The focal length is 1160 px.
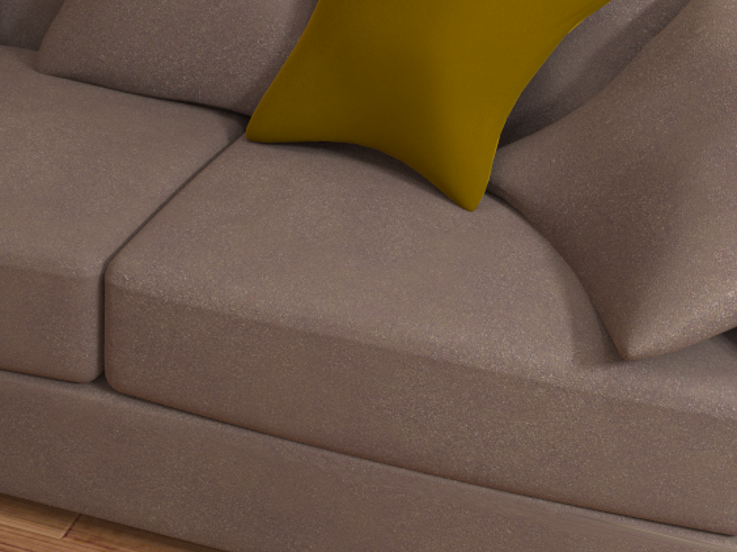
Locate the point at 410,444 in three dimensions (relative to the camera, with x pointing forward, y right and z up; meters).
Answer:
(1.76, 0.06, -0.25)

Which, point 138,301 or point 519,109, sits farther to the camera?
point 519,109

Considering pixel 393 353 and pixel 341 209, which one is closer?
pixel 393 353

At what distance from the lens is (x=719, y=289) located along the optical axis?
5.13 ft

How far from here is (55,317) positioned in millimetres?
1823

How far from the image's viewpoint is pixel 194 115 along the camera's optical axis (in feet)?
7.81

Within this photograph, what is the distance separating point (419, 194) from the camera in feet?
6.71

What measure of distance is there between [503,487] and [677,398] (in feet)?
0.97

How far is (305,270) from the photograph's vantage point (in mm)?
1790

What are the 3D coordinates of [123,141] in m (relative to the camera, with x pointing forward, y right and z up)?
(2.17, -0.46, 0.25)

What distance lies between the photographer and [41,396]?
190cm

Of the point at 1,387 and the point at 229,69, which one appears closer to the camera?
the point at 1,387

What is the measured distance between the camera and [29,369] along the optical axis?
1882 millimetres

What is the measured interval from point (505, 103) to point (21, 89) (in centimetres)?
102

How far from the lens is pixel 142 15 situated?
2.35 metres

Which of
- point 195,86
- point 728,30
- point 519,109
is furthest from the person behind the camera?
point 195,86

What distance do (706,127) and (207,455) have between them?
919 mm

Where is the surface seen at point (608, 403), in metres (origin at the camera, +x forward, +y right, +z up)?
(1.66, 0.33, -0.18)

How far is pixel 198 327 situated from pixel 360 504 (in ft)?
1.25

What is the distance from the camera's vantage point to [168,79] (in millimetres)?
2380

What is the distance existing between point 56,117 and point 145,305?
2.07 feet

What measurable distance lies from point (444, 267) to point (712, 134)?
1.45 ft

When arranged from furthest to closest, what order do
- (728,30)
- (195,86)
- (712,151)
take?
(195,86), (728,30), (712,151)
